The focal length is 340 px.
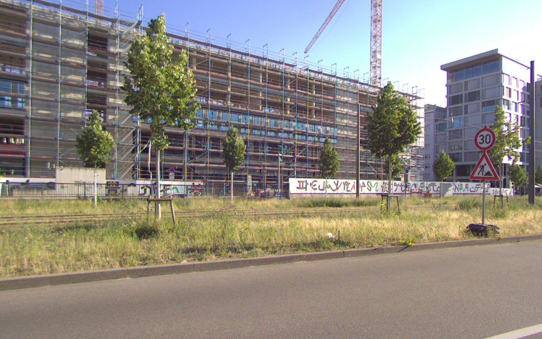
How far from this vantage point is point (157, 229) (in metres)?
8.73

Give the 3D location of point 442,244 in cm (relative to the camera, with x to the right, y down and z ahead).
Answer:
(402, 168, 807)

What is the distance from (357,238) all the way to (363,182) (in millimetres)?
49744

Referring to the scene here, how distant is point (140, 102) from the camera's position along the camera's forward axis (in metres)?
9.54

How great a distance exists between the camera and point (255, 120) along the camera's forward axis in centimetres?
5495

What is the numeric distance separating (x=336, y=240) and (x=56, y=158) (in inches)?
1567

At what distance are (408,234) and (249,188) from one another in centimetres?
4197

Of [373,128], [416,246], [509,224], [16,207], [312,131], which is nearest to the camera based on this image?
[416,246]

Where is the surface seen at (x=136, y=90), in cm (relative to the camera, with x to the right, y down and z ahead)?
(-335, -190, 859)

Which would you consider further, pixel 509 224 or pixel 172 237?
pixel 509 224

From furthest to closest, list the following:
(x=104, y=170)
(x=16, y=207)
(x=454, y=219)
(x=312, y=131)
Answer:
(x=312, y=131) > (x=104, y=170) > (x=16, y=207) > (x=454, y=219)

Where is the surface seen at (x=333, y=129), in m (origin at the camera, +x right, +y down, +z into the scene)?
(10.79, -6.61, 59.54)

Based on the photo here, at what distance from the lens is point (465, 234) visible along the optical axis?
8.94 m

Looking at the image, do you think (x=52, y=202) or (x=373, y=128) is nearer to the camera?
(x=373, y=128)

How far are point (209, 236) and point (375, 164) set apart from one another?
61061 millimetres

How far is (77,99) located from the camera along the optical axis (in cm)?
3948

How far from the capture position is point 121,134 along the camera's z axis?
42.1 meters

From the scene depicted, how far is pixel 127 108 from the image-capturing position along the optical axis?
9.30 meters

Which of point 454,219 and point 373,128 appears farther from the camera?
point 373,128

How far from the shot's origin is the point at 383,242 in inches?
297

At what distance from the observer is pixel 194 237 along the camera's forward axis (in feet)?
26.3

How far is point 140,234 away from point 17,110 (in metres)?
37.2

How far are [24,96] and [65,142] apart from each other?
19.1ft
